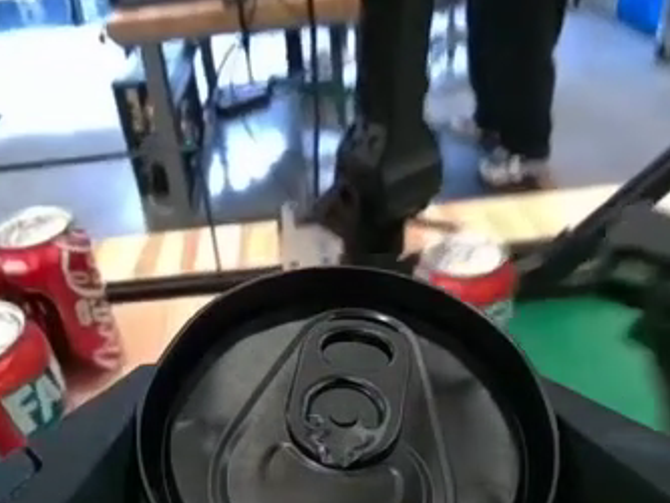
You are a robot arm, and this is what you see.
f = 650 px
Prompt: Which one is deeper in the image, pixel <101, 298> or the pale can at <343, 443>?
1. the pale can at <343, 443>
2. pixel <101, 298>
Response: 2.

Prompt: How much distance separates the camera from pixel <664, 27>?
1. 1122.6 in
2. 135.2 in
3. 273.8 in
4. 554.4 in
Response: 2.

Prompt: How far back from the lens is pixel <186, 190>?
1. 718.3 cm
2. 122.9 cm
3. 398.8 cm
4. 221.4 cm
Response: 4.

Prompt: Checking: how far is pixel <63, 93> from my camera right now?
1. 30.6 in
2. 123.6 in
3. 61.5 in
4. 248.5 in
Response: 2.

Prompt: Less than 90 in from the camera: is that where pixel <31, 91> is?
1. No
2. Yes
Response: 1.

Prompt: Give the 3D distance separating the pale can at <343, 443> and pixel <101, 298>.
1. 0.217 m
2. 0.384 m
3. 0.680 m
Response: 2.

